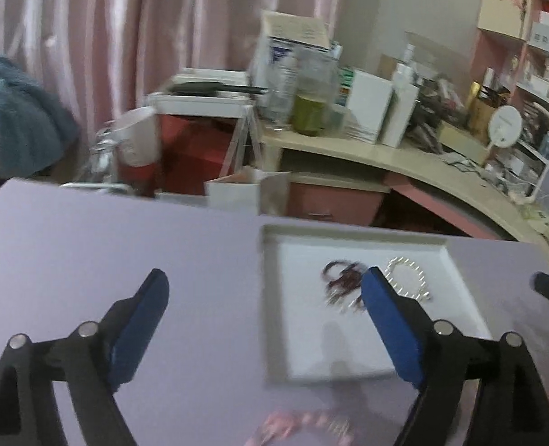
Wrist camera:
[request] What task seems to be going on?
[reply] Sorting bracelets into a tray
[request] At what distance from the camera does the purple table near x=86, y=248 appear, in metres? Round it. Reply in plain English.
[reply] I'd estimate 0.28 metres.
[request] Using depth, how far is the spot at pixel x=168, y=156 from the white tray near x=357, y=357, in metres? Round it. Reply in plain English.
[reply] About 0.57 metres apart.
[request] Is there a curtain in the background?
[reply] Yes, a pinkish curtain hangs in the background.
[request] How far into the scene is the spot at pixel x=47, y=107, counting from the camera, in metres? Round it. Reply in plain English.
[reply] Roughly 0.68 metres from the viewpoint.
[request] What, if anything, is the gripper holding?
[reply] The gripper doesn't appear to be holding anything.
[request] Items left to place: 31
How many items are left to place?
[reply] 31 items
